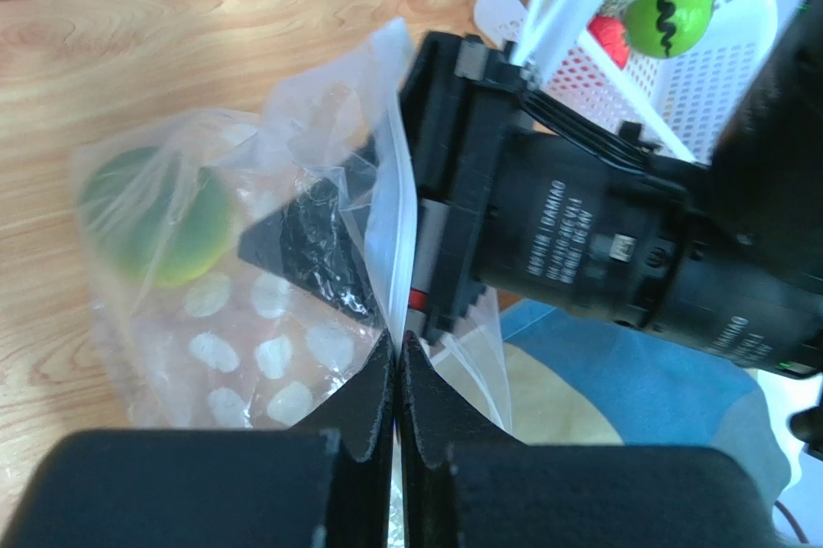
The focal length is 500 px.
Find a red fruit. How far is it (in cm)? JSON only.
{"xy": [606, 27], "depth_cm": 44.2}
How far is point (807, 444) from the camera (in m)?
0.145
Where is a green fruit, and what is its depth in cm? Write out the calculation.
Pixel: (124, 208)
Opposite edges: (119, 155), (196, 277)
Apparent size = √((196 − 119)² + (277 − 155)²) = 144 px
True size ≈ 8.4 cm
Depth = focal length × true size ÷ apparent size = 500 × 8.4 ÷ 144 = 29.2 cm
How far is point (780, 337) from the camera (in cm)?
13.7
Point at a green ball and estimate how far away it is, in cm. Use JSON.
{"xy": [667, 24], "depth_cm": 49.8}
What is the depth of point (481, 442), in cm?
7.7
